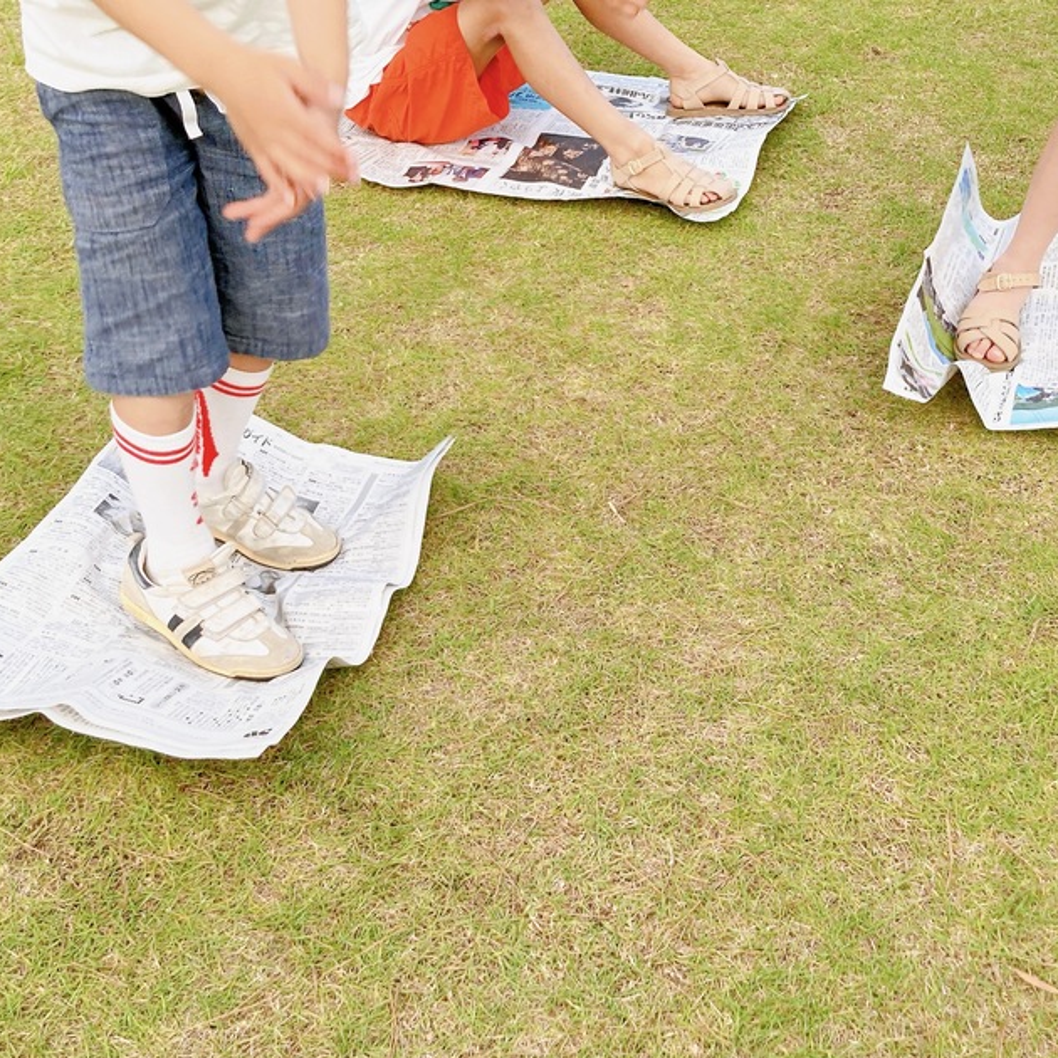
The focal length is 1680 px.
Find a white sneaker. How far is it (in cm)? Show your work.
Location: (210, 615)
Edge pixels: (126, 570), (298, 664)
Size in pixels = √((298 − 126)² + (664 − 570)²) = 196 px
Real size ≈ 18.8 cm
Distance from the camera = focal length × real size / size in pixels = 1680 × 18.8 / 196 = 161.1 cm
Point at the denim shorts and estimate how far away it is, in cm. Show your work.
Location: (177, 244)
Edge pixels: (84, 91), (242, 353)
Size in pixels = √((242 − 84)² + (353 − 91)²) = 306 px
Real size ≈ 26.3 cm
Distance from the camera = focal length × real size / size in pixels = 1680 × 26.3 / 306 = 144.4 cm
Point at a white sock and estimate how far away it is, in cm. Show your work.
Location: (165, 494)
Edge pixels: (116, 413), (183, 570)
Size in pixels = √((183 − 116)² + (570 − 413)²) = 171 px
Real size ≈ 15.8 cm
Distance from the camera = focal length × real size / size in pixels = 1680 × 15.8 / 171 = 155.2 cm
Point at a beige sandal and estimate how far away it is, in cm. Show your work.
Location: (680, 188)
Edge pixels: (610, 168), (734, 199)
Size in pixels = √((734 − 610)² + (199 − 168)²) = 128 px
Real size ≈ 17.0 cm
Distance from the camera = focal length × real size / size in pixels = 1680 × 17.0 / 128 = 223.1 cm
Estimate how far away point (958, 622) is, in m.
1.675
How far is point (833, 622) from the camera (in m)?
1.678
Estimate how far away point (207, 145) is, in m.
1.457
